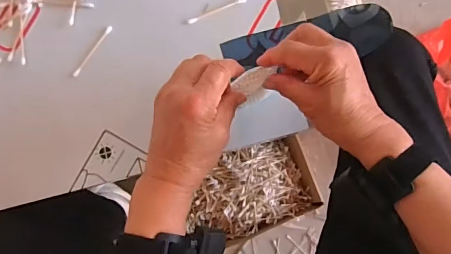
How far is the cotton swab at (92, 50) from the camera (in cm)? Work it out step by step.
Endpoints: (111, 26), (73, 77)
Real size ≈ 7.5 cm
Size in pixels = √((111 − 73)² + (77 − 26)²) = 64 px
Focal length ≈ 400 px
Distance from the camera = focal length × real size ÷ size in pixels = 400 × 7.5 ÷ 64 = 46.9 cm
